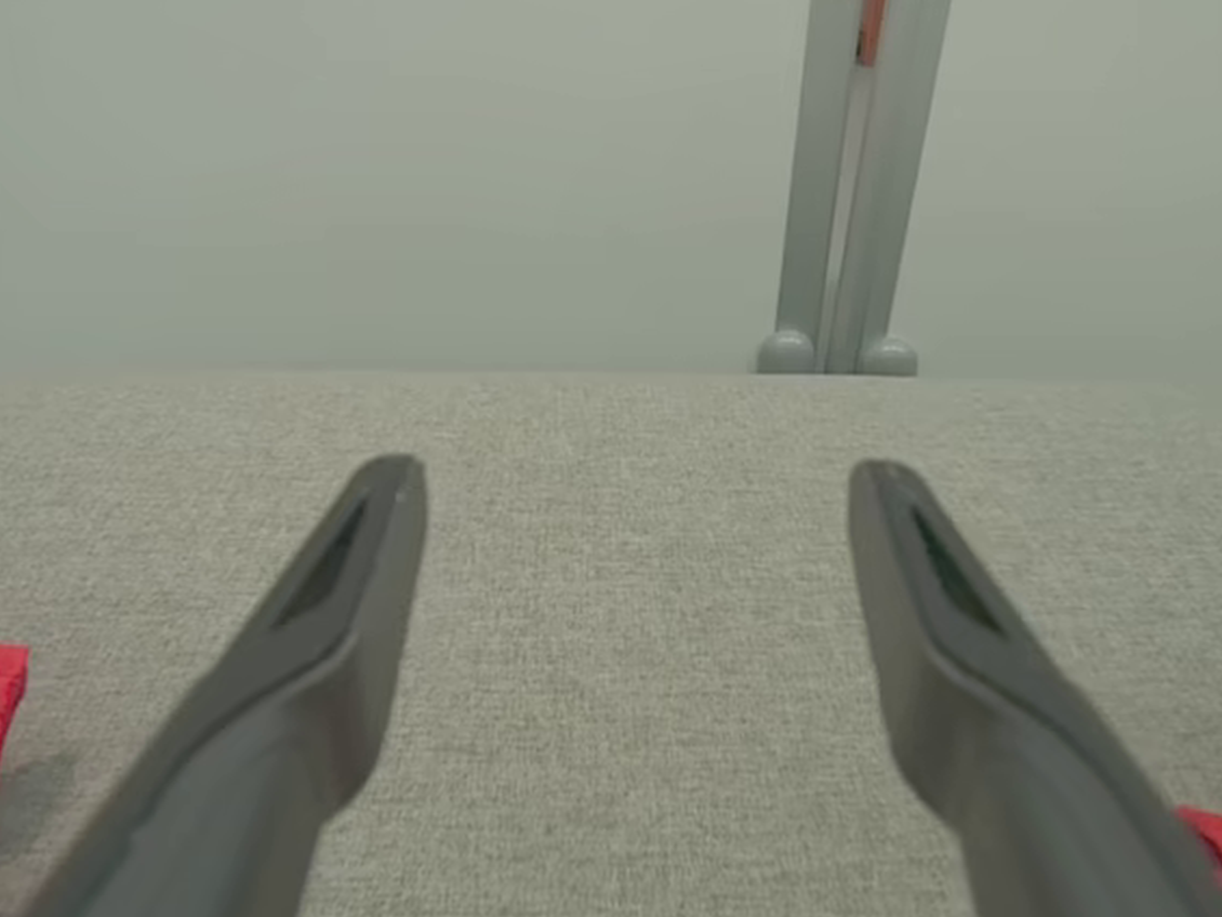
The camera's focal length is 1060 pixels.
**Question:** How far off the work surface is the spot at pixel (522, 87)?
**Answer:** Around 1.4 inches

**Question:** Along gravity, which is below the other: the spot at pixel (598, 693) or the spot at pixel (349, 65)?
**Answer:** The spot at pixel (598, 693)

